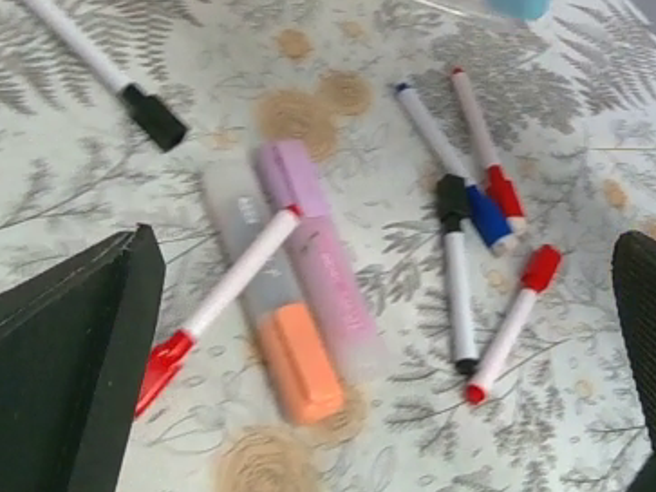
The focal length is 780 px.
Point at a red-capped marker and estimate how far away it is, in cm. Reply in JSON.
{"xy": [541, 268], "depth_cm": 40.7}
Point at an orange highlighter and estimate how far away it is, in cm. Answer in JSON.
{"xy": [291, 346], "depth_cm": 30.7}
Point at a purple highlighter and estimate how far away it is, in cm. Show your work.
Pixel: (291, 183)
Edge pixels: (274, 141), (369, 380)
Size in the image = √((369 - 274)² + (380 - 141)²) = 257 px
Real size ≈ 11.4 cm
Distance = focal length · real size / size in the image = 780 · 11.4 / 257 = 34.6 cm
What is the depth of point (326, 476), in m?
0.302
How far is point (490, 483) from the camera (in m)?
0.334
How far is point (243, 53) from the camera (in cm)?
40.5
